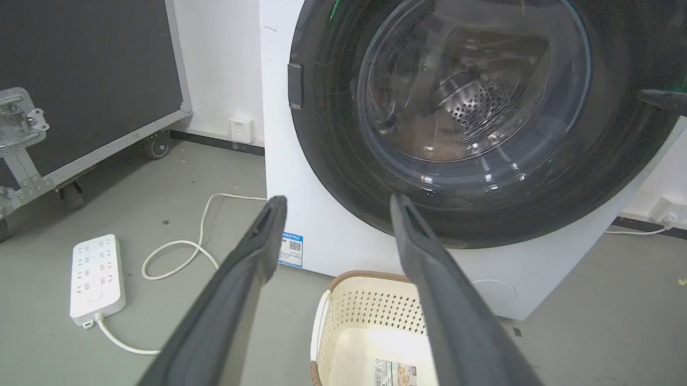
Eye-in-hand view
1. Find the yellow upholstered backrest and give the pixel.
Can't see any yellow upholstered backrest.
2. What distance separates the washing machine seen at (275, 160) from the camera (centimetres)? Leave out the unit.
49.2
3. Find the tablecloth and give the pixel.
Not found.
4. What's the camera's distance to the surface at (352, 264) (centimetres)? Leave out the unit.
59.9
5. Locate the loose power strip and estimate the distance from the camera (centimetres).
(96, 279), 57.8 cm
6. What is the depth value of the wheeled flight case (centimetres)? Leave out the unit.
69.7
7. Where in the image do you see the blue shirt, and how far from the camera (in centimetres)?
Not found.
8. is the surface at (104, 357) nearer to camera compared to the surface at (155, 277)
Return a boolean.
True
